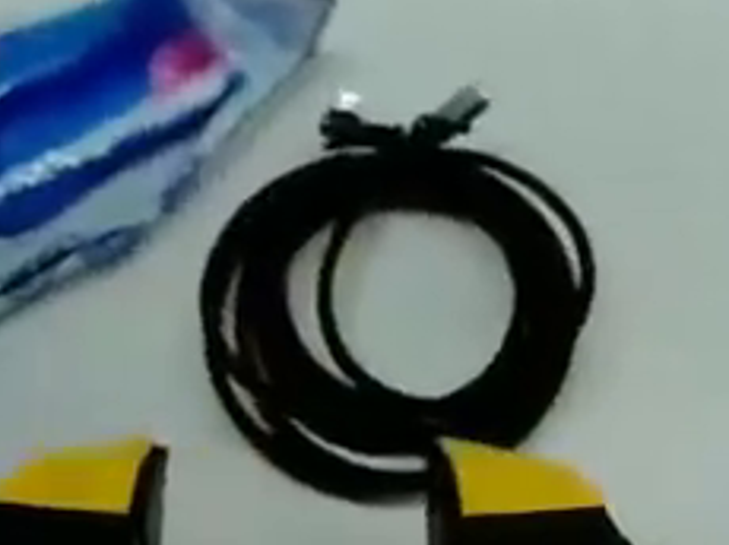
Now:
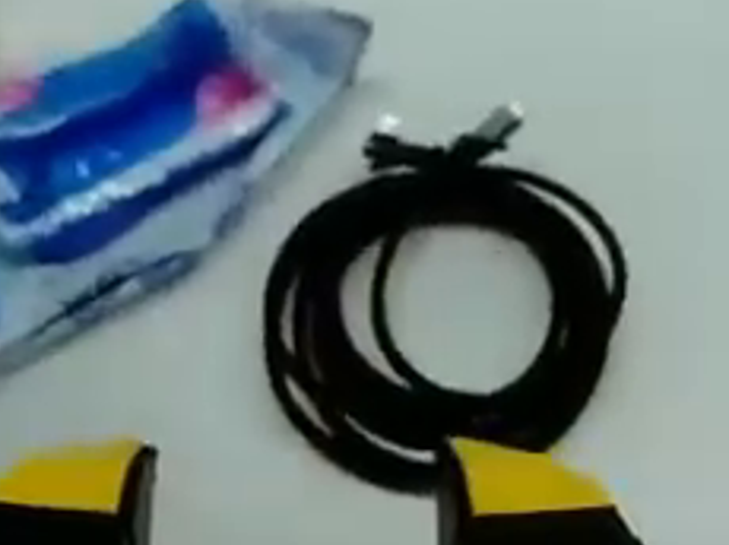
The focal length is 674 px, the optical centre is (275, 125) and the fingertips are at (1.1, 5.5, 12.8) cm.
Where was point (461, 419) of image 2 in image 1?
[411, 420]
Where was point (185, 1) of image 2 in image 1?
out of view
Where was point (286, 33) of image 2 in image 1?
[247, 0]
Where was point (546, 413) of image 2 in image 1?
[510, 412]
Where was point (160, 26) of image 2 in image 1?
out of view
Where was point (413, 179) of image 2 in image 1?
[372, 160]
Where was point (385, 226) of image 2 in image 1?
[338, 210]
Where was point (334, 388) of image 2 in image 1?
[276, 381]
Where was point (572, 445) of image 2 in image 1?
[542, 443]
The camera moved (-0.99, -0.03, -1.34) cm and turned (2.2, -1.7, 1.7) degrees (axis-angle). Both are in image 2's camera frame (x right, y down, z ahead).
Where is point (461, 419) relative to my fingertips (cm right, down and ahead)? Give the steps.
Match in image 1: (411, 420)
Lens distortion: too large to triangulate
Depth by eye: about 16.5 cm
Right of the camera: about 5.0 cm
Down from the camera: about 8.0 cm
Offset = (right, down, depth) - fingertips = (5.0, 8.0, 16.5) - (1.1, 5.5, 12.8) = (3.9, 2.5, 3.7) cm
Is that point where the fingertips would close? no
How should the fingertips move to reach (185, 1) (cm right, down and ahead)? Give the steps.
Match in image 1: out of view, so can't triangulate
Depth by eye: about 28.9 cm
Right of the camera = (x - centre x) * depth / focal length = (185 - 275) * 28.9 / 674 = -3.9 cm
Down from the camera = (y - centre y) * depth / focal length = (1 - 125) * 28.9 / 674 = -5.3 cm
Offset = (right, down, depth) - fingertips = (-3.9, -5.3, 28.9) - (1.1, 5.5, 12.8) = (-5.0, -10.8, 16.1) cm
Is that point where the fingertips would close? no
